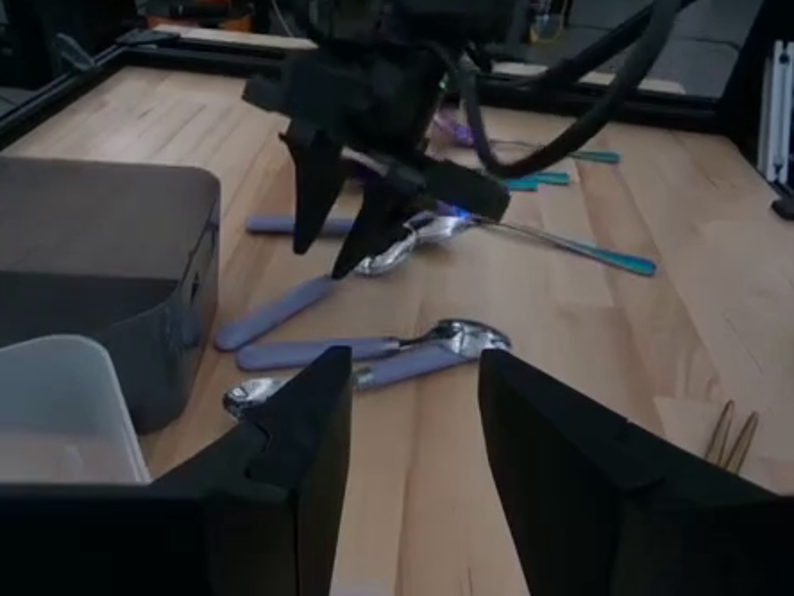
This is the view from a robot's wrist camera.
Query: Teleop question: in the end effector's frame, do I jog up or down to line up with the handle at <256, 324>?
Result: down
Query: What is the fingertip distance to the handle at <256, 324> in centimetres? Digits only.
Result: 26.1
